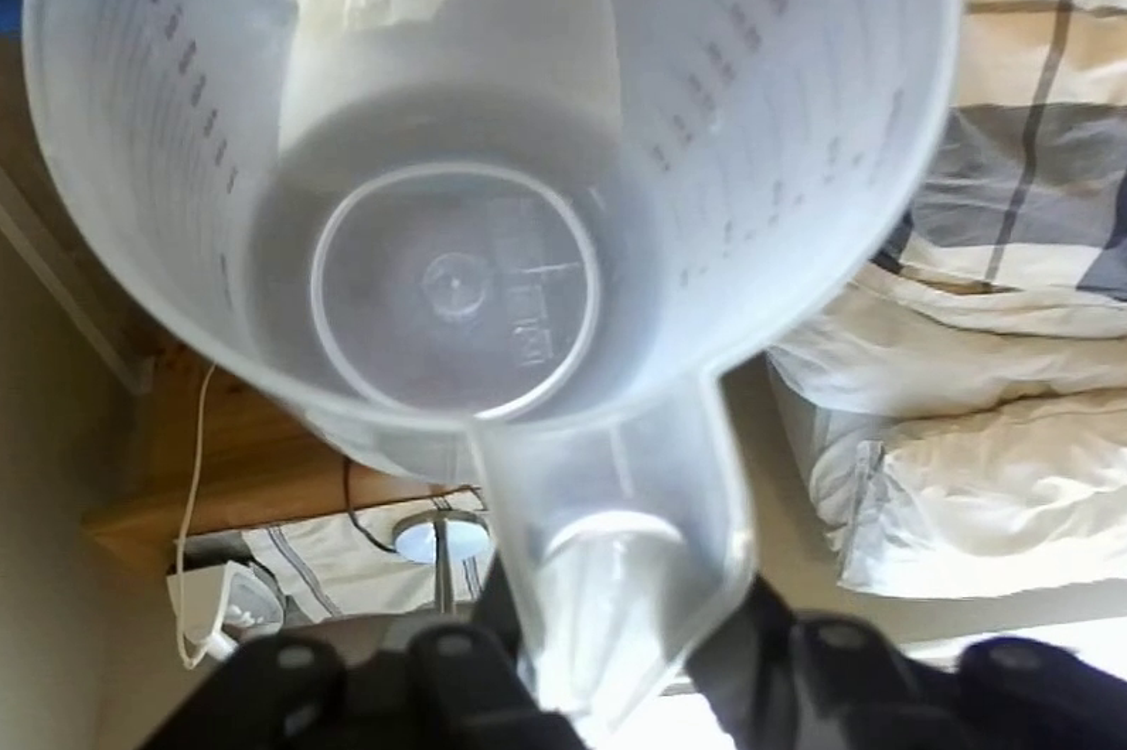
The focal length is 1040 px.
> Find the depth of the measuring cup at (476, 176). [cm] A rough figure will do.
23 cm
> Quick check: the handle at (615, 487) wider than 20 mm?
yes
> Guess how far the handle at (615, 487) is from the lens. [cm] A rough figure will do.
15 cm
